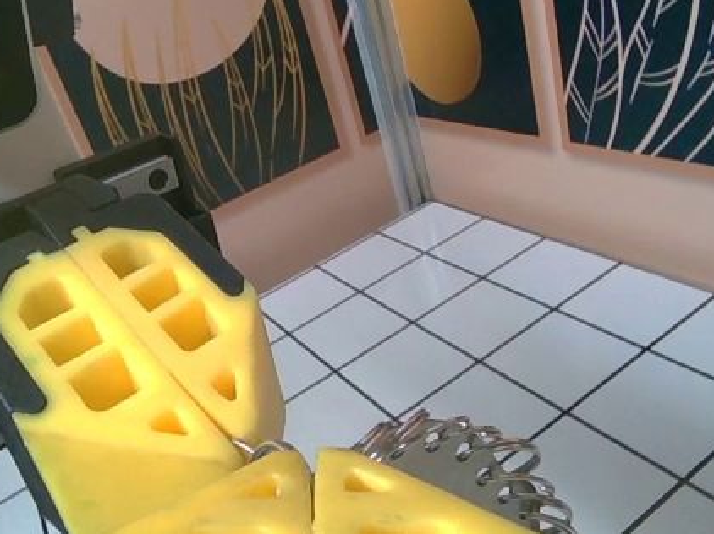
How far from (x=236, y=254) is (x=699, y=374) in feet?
1.77

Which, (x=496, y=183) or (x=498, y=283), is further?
(x=496, y=183)

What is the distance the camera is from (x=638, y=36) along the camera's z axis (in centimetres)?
60.2

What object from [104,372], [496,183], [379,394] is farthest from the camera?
[496,183]

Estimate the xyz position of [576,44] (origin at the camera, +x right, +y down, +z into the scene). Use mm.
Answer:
(212, -217, 660)

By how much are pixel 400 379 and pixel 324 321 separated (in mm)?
144

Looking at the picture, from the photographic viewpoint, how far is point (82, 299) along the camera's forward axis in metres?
0.12

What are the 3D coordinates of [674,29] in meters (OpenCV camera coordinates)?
(0.265, -0.200, 0.575)

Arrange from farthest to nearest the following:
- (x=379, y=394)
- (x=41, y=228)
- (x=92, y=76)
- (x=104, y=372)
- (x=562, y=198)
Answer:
(x=562, y=198) → (x=92, y=76) → (x=379, y=394) → (x=41, y=228) → (x=104, y=372)

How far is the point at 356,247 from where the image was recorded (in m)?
0.89

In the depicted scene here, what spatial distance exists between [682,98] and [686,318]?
194 millimetres

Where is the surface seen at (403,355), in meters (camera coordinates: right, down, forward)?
(0.045, 0.087, 0.670)

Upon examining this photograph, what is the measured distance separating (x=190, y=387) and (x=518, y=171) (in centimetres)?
74.7

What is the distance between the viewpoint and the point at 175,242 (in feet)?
0.46

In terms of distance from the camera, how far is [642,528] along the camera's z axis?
1.497ft

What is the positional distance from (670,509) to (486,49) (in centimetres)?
50.5

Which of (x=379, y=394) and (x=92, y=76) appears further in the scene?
(x=92, y=76)

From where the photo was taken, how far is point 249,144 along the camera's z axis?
0.84 metres

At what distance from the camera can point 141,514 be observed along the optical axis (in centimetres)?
11.2

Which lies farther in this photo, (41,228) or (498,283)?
(498,283)

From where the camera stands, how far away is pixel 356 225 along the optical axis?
960 mm

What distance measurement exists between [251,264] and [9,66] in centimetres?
76.4

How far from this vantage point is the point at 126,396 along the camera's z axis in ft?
0.39
